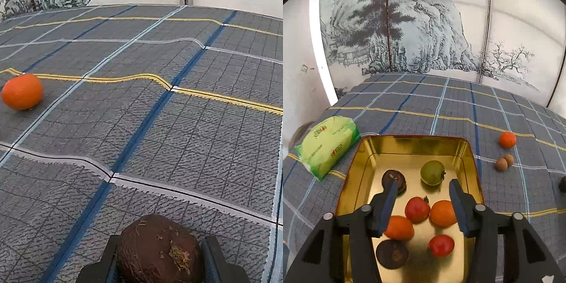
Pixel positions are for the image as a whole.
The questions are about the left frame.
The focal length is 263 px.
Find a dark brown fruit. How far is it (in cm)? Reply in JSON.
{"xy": [159, 257], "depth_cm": 9.7}
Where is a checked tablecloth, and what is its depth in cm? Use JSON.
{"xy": [246, 142], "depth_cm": 17.7}
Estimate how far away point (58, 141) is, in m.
0.190
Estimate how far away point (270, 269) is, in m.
0.117
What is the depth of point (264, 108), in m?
0.203
